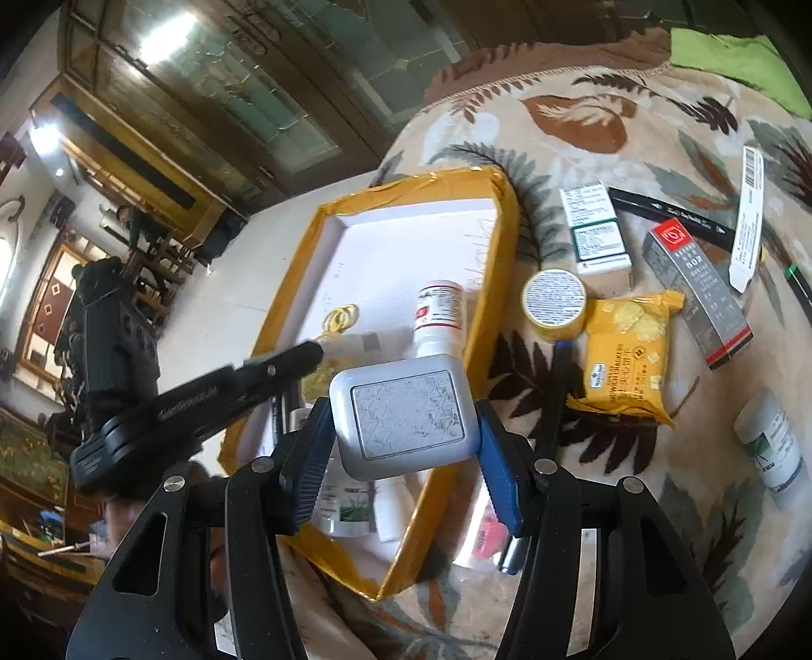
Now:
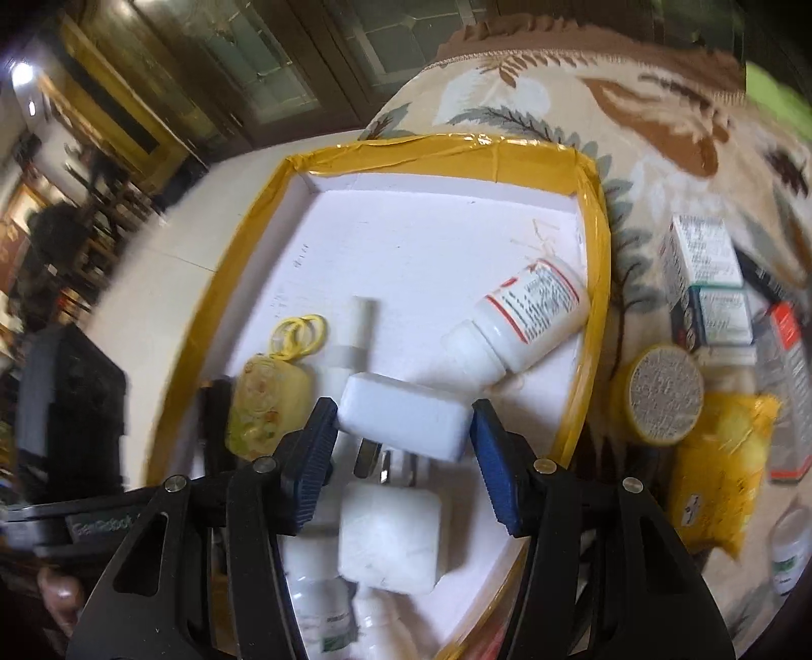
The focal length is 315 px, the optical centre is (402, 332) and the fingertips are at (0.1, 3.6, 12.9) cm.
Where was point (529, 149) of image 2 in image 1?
[464, 175]
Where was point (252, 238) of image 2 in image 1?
[303, 264]
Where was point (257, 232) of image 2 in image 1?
[306, 260]
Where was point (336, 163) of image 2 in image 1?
[354, 205]
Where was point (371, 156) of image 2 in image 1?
[375, 197]
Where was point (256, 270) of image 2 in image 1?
[308, 285]
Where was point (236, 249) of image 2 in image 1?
[292, 273]
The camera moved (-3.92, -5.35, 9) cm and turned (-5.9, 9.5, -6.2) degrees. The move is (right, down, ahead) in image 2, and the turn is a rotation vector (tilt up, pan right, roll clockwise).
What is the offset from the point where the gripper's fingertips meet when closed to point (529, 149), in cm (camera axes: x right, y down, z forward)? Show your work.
Same point in image 1: (464, 175)
Lens distortion: too large to triangulate
Depth ≈ 13.4 cm
Right of the camera ≈ 6.6 cm
Down from the camera ≈ -9.5 cm
From the fingertips = (right, down, depth) - fingertips = (6.6, -9.5, 13.4) - (0.1, 3.6, 12.9) = (6.5, -13.1, 0.5) cm
Would closing now pinch that exact spot? no
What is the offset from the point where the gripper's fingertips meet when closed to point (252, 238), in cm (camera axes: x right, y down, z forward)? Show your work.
Same point in image 1: (303, 264)
Lens distortion: too large to triangulate
Depth ≈ 20.7 cm
Right of the camera ≈ -11.2 cm
Down from the camera ≈ -7.0 cm
From the fingertips = (right, down, depth) - fingertips = (-11.2, -7.0, 20.7) - (0.1, 3.6, 12.9) = (-11.3, -10.6, 7.8) cm
Would closing now pinch that exact spot? no
